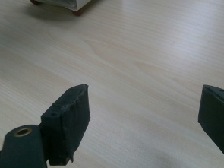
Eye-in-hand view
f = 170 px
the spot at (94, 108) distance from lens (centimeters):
17.1
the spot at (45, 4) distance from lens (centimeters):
31.0
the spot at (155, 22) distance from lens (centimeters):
26.0
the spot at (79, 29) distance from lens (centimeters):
25.7
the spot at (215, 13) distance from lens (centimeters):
27.0
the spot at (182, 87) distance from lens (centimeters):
18.0
